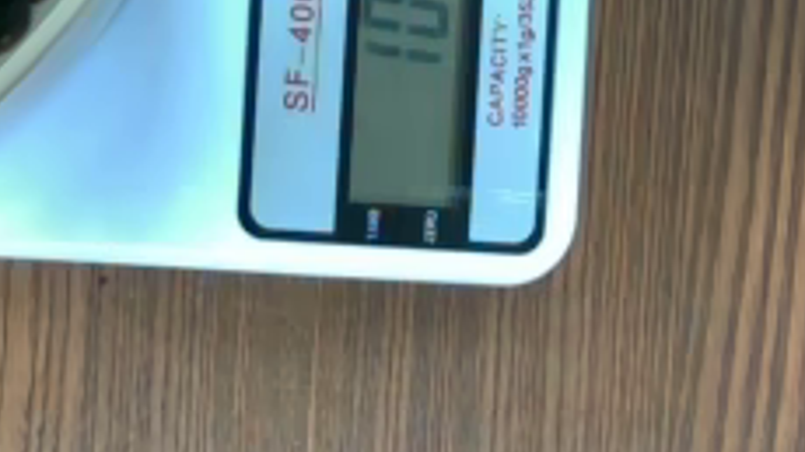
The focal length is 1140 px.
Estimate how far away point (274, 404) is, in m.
0.222
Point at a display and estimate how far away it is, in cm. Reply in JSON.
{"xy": [404, 173], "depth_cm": 20.3}
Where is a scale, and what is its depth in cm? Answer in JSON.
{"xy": [309, 120], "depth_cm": 20.0}
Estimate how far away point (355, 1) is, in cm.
20.1
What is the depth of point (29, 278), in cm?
21.9
